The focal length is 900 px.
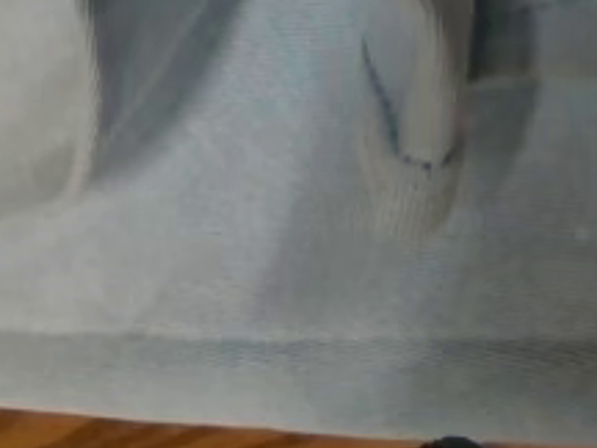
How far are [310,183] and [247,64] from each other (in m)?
0.024

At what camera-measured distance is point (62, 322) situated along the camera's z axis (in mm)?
213

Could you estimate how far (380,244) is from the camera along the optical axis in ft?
0.526

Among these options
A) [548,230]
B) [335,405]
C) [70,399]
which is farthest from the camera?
[70,399]

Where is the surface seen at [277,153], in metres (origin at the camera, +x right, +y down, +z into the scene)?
(-0.004, -0.013, 0.161)

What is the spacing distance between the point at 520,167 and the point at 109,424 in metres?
0.129

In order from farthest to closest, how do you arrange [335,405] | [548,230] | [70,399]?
1. [70,399]
2. [335,405]
3. [548,230]

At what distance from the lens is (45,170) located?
190 mm

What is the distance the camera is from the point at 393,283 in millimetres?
163

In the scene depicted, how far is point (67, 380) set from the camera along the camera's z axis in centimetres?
22.3

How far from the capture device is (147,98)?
6.64 inches

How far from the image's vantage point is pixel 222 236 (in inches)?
6.93

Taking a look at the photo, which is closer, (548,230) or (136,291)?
(548,230)

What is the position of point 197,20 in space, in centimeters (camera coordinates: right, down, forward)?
(-1.8, -3.6, 15.5)

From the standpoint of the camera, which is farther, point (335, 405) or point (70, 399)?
point (70, 399)

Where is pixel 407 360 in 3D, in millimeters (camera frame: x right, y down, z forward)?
(18, 24, 169)

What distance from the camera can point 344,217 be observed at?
0.528ft

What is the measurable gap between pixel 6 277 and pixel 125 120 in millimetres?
67

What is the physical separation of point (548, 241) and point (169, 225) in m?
0.072

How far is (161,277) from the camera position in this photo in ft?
0.622

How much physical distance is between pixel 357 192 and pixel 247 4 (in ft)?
0.121
